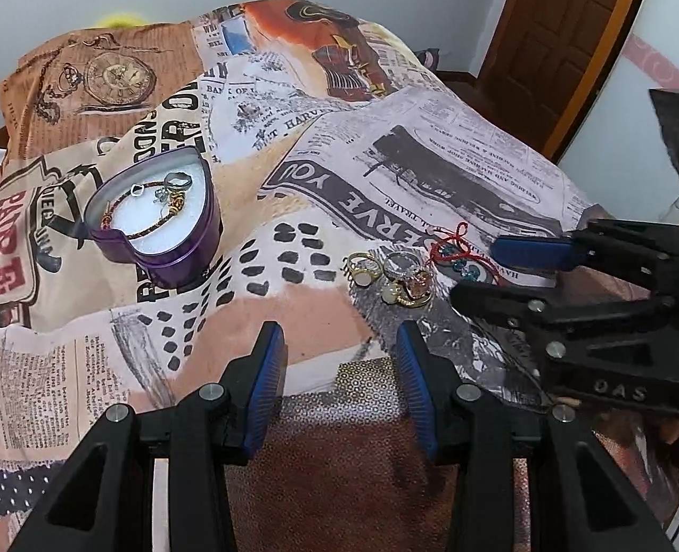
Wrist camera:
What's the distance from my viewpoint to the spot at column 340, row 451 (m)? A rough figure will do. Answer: I'd estimate 0.11 m.
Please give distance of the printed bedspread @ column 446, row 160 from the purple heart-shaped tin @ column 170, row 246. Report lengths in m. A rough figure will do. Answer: Roughly 0.23 m in a straight line.
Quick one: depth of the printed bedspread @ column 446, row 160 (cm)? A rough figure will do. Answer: Close to 27 cm.
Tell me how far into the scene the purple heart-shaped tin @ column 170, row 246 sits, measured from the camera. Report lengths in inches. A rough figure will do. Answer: Approximately 7 in.
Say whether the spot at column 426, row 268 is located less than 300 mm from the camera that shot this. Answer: yes
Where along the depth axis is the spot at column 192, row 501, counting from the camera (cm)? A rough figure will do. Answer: 5 cm from the camera.
